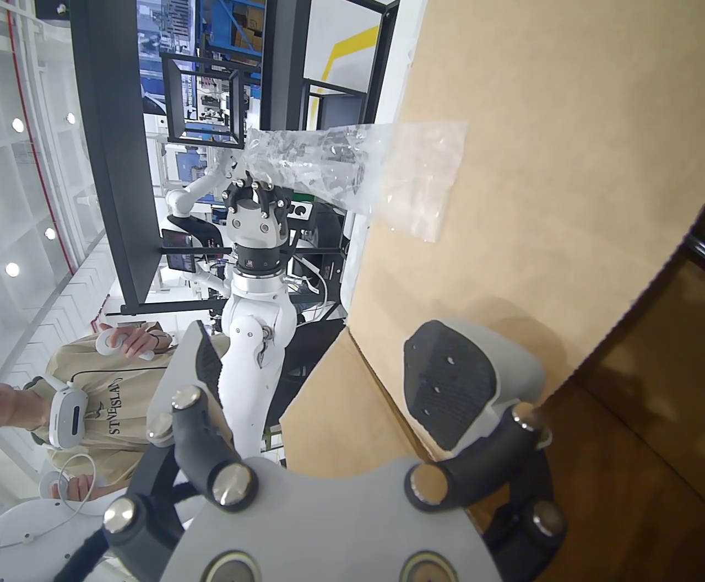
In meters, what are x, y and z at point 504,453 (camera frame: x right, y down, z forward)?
(0.038, 0.039, 0.062)

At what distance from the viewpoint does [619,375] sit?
0.546 ft

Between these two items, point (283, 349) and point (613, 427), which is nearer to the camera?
point (613, 427)

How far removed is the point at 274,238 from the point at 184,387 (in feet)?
0.895

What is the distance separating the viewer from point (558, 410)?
0.527 feet

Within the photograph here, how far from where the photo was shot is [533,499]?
0.062 metres

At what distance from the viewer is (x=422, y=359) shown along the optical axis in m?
0.093

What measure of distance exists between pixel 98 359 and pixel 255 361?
66.8 centimetres

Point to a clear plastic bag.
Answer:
(352, 160)

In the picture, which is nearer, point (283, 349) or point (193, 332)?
point (193, 332)

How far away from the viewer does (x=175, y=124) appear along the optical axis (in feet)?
3.577

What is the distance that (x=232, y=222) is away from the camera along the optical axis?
0.333 m

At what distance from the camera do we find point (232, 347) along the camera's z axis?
37.4 cm

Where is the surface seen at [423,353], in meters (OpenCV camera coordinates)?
(0.026, 0.022, 0.092)

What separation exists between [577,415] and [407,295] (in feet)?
0.474

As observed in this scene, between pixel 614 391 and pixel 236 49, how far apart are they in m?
2.953

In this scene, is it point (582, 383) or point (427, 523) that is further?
point (582, 383)

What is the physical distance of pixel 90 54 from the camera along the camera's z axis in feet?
1.145
